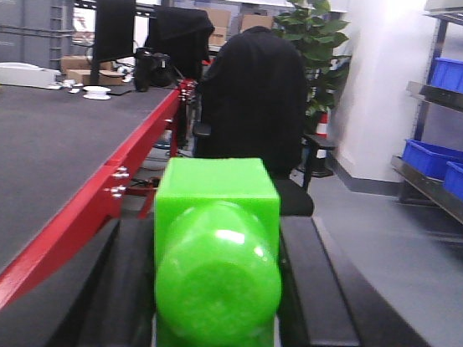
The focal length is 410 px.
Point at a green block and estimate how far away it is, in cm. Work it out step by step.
Pixel: (216, 208)
Edge pixels: (155, 252), (277, 252)
Size in pixels = 277 - 155 = 122 px
True size ~ 2.8 cm
Distance from the camera = focal length * true size / size in pixels = 410 * 2.8 / 122 = 9.4 cm
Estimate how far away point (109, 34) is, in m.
1.80
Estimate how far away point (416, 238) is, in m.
2.48
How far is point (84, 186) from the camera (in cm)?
85.9
